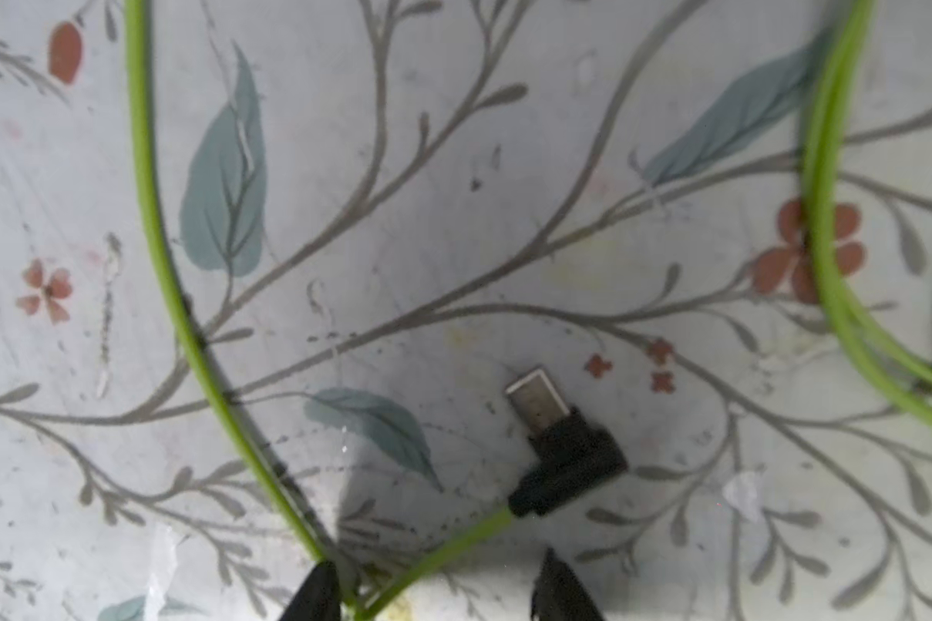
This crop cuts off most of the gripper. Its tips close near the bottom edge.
- fingers -> the black plug at x=578, y=454: lateral, vertical, depth, in cm?
- Right 2.2 cm, up 2.6 cm, forward 0.6 cm.
